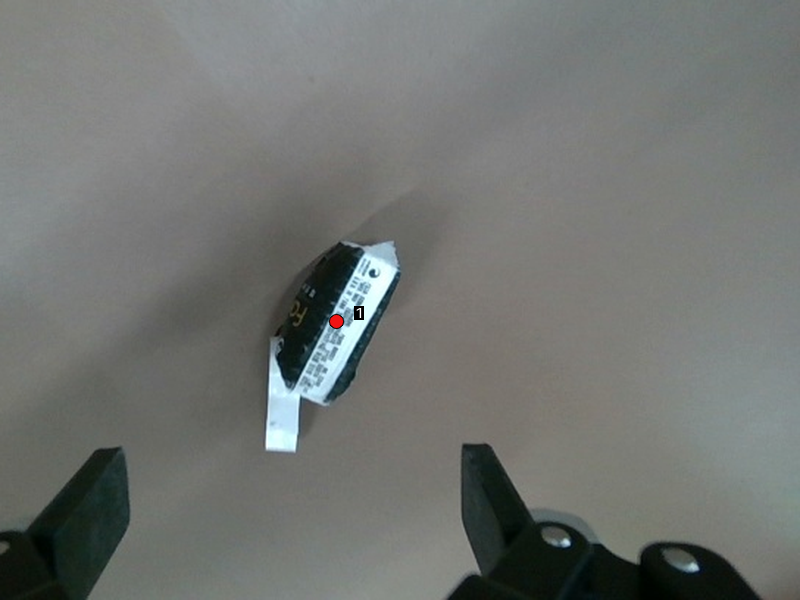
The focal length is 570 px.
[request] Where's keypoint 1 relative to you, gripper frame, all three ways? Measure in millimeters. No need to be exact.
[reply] 13 mm right, then 12 mm up, then 113 mm forward
